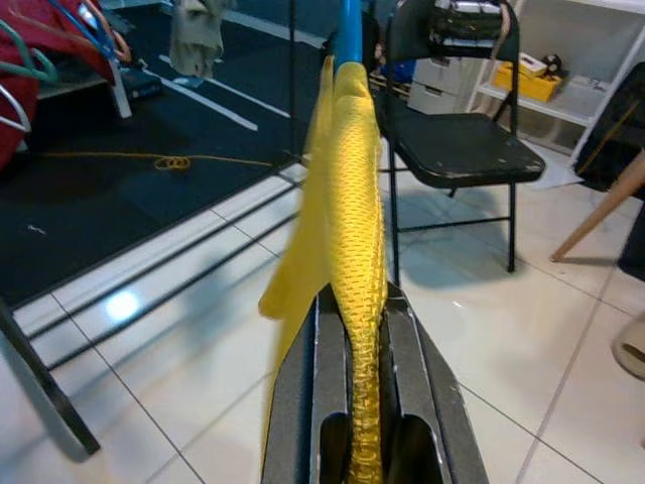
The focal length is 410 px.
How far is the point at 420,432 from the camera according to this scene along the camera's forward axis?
6.5cm

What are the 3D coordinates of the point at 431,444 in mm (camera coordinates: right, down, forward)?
(16, 31, 63)

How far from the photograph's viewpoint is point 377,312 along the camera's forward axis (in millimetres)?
81

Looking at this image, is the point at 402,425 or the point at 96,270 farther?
the point at 96,270

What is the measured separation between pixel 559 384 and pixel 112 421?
1031mm

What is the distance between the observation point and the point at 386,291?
0.085 meters

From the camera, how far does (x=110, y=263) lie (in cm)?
115.7

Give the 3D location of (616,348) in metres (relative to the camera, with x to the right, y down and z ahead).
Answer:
(0.772, 0.284, 1.085)

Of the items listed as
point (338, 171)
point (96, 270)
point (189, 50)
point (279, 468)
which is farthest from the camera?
point (96, 270)

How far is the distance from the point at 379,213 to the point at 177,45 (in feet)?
2.773

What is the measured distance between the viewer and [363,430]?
72mm

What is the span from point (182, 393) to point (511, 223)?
104.0cm

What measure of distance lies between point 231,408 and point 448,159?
2.518 feet

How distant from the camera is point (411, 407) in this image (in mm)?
66

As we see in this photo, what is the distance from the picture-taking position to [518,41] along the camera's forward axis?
42.80 inches

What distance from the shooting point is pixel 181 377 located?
912 millimetres

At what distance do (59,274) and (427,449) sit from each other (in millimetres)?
1294

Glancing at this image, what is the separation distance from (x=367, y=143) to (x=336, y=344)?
2.75 inches

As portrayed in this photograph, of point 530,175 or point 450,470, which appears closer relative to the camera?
point 450,470

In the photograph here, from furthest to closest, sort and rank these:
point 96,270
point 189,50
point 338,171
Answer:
point 96,270 > point 189,50 > point 338,171

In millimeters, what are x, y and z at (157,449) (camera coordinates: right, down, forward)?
(-338, 417, 820)

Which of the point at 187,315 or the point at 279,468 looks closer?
the point at 279,468

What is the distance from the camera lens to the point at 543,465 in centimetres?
86.1
